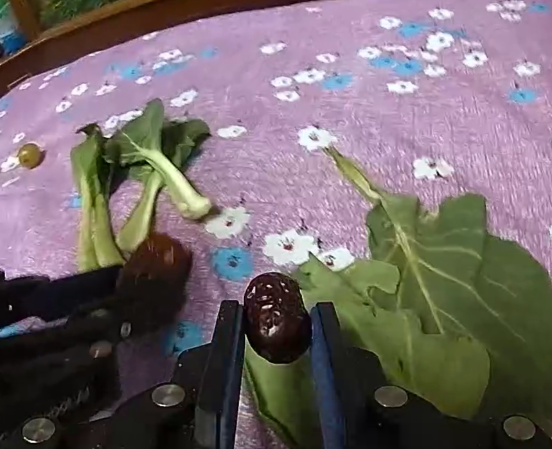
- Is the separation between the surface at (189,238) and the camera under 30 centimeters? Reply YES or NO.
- YES
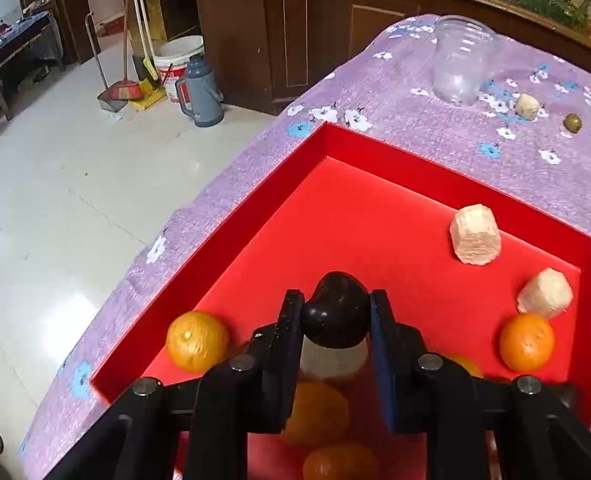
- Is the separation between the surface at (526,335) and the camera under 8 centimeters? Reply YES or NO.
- NO
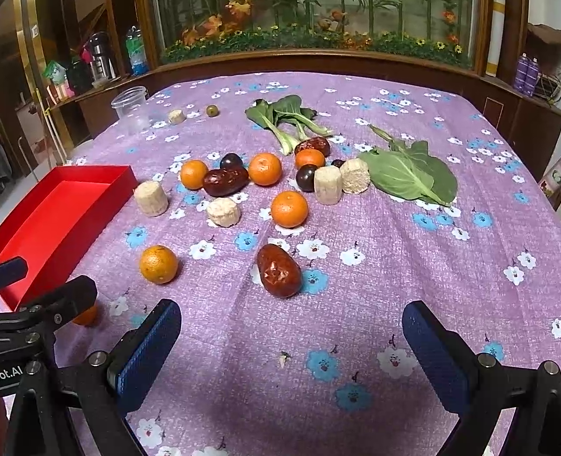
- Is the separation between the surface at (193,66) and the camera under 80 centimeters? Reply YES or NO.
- NO
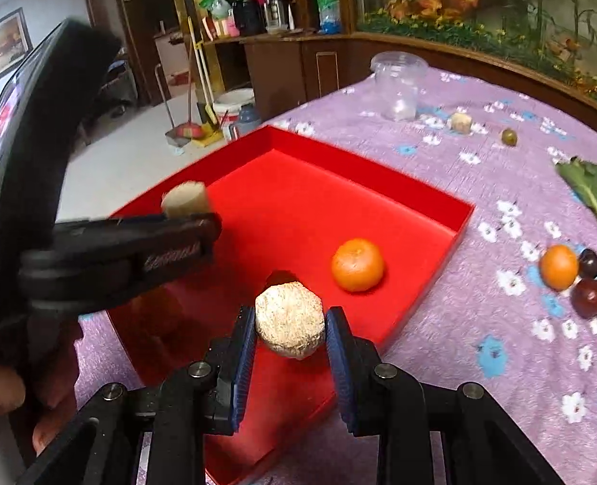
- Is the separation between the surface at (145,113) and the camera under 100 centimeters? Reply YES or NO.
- NO
